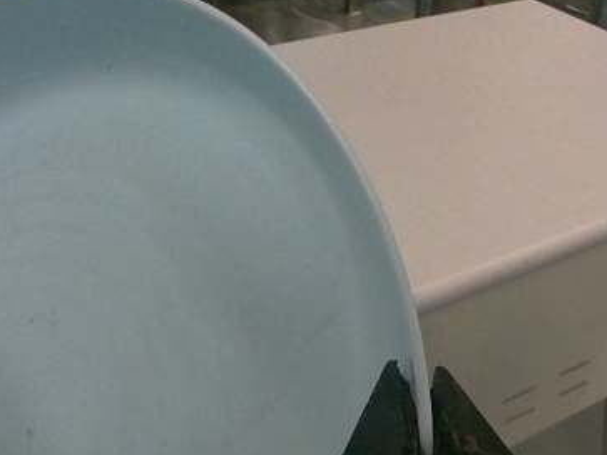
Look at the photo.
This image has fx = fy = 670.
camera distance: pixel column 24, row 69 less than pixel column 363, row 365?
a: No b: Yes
a
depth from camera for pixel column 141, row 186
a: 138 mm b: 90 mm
a
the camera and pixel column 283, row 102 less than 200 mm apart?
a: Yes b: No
a
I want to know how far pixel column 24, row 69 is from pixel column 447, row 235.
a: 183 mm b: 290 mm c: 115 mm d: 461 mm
d
